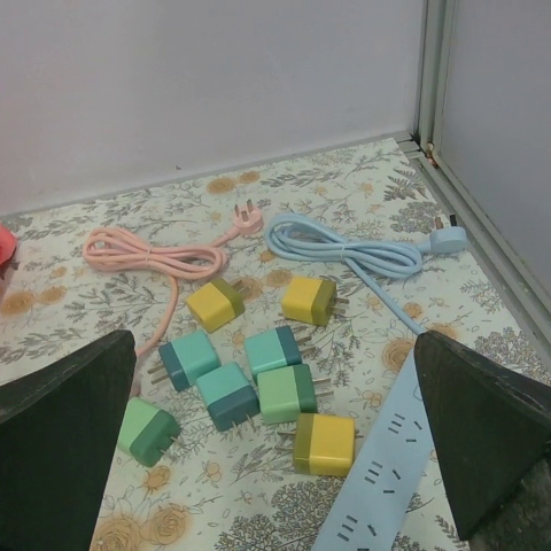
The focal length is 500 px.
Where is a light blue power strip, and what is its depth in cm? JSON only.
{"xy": [364, 521], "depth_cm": 32.6}
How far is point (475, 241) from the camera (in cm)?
55.5
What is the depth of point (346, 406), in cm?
41.9
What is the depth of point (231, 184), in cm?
67.1
